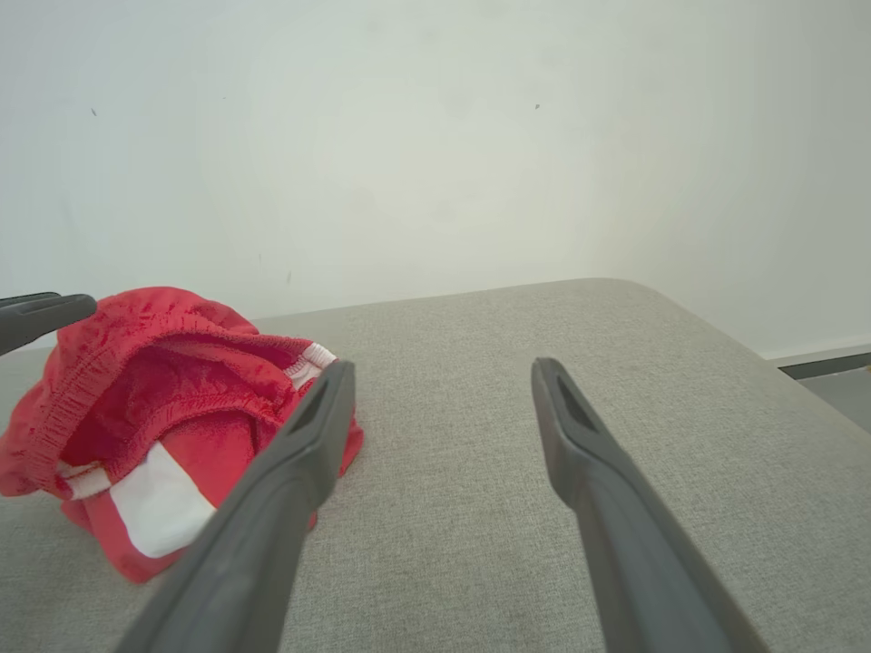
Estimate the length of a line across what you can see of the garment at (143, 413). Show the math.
Physical span ≈ 14.4 cm
Edge pixels: (65, 514), (226, 307)
Apparent span = √((226 - 65)² + (514 - 307)²) = 262 px
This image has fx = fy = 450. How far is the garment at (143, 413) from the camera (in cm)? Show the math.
Depth = focal length · physical span / apparent span = 450 · 14.4 / 262 = 24.7 cm
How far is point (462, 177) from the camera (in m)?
0.644
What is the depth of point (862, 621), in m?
0.200
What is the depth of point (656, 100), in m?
0.629
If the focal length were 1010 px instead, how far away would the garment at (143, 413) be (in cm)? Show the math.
Depth = focal length · physical span / apparent span = 1010 · 14.4 / 262 = 55.5 cm
